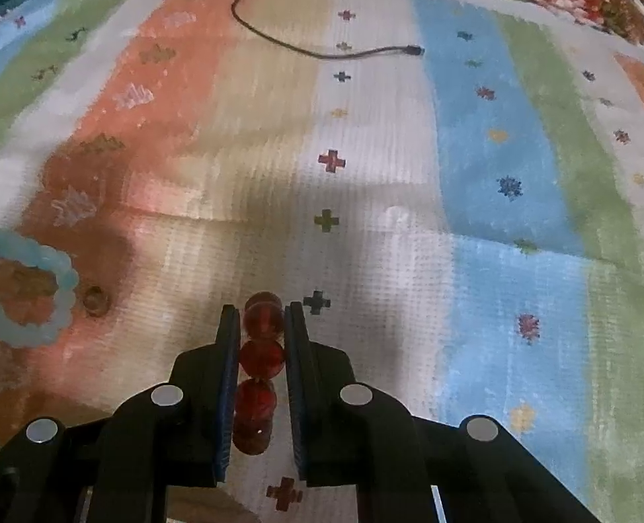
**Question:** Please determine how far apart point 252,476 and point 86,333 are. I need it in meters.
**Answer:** Approx. 0.132 meters.

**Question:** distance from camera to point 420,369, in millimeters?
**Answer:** Approx. 226 millimeters.

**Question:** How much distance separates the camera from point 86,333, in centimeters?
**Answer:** Approx. 22.0 centimeters.

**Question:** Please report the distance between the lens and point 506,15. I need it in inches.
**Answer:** Approx. 17.7 inches.

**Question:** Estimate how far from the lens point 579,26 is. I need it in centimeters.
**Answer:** Approx. 47.2 centimeters.

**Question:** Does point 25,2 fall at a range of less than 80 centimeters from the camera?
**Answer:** Yes.

